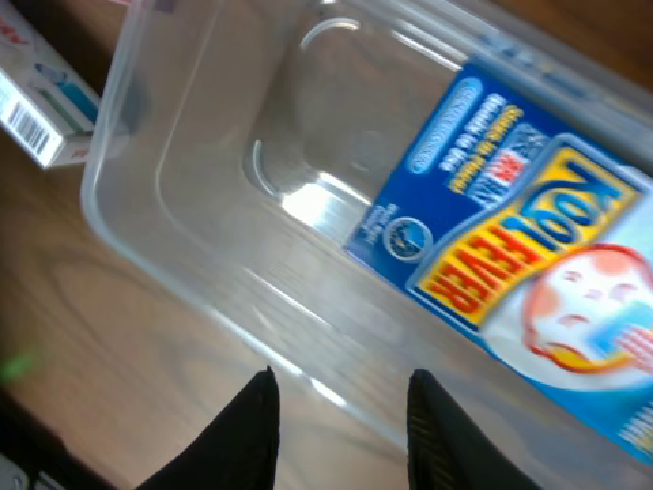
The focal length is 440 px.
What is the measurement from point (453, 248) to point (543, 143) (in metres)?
0.06

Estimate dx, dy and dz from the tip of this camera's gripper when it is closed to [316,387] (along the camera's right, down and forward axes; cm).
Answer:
(-1.0, 5.7, 19.1)

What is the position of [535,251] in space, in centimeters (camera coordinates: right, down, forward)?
(9.1, 0.3, 18.8)

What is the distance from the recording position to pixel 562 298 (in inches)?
7.49

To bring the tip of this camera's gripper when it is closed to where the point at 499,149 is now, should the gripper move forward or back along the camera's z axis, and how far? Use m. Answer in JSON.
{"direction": "forward", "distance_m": 0.086}

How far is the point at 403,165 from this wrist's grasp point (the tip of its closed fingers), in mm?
127

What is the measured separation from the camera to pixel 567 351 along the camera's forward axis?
7.74 inches

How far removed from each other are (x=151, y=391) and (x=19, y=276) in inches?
5.21

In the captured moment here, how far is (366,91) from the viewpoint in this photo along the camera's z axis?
0.23 metres

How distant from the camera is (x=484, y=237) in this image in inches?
7.60

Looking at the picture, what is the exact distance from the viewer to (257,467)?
7.7 cm

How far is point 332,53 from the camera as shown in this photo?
0.736 ft

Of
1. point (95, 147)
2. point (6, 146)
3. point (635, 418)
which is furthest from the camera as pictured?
point (6, 146)

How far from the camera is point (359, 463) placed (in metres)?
0.29

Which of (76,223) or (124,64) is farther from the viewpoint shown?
(76,223)

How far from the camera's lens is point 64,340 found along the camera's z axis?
0.34m

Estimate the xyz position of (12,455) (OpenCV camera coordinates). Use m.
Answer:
(-0.262, 0.176, 0.376)

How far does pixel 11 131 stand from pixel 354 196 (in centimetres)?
18.4

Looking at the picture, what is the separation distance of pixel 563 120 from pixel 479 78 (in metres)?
0.04

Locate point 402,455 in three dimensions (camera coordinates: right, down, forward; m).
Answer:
(0.049, 0.135, 0.281)

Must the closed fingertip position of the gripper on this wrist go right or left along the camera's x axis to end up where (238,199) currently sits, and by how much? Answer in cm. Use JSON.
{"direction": "left", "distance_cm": 5.5}

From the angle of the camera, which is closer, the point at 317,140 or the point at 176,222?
the point at 317,140

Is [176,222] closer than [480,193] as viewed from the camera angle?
No

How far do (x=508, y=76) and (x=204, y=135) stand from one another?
0.17 m

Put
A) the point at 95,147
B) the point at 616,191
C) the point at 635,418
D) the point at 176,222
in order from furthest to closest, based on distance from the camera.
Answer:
the point at 176,222, the point at 95,147, the point at 635,418, the point at 616,191

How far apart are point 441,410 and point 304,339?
21.0 cm

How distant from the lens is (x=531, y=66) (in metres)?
0.20
